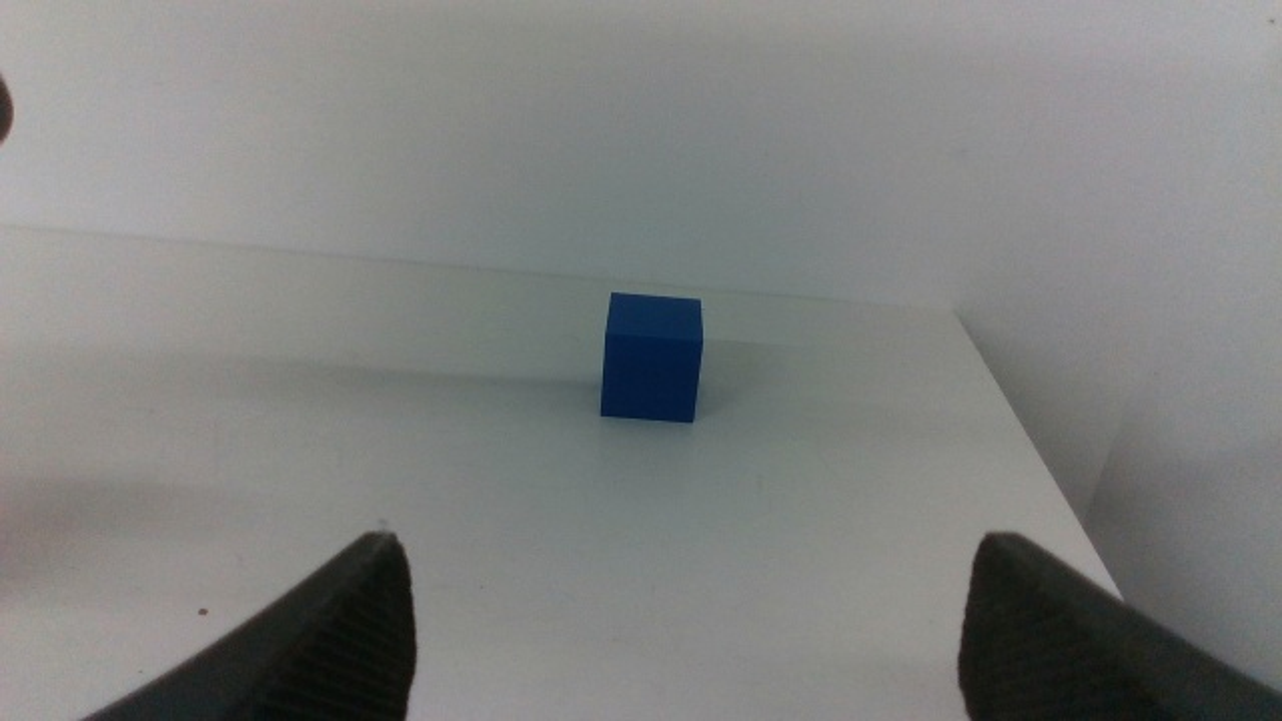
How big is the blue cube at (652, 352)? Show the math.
True size: about 6.8 cm
Edge pixels: (648, 419), (657, 297)
Size in the image = sqrt((657 - 648)^2 + (419 - 297)^2) = 122 px
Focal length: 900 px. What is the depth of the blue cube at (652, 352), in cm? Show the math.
Depth = focal length * true size / size in the image = 900 * 6.8 / 122 = 50.2 cm
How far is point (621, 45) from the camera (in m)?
0.571
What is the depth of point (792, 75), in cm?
57.7
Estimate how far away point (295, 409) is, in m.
0.471
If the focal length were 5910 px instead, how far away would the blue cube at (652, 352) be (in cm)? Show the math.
Depth = focal length * true size / size in the image = 5910 * 6.8 / 122 = 329.4 cm
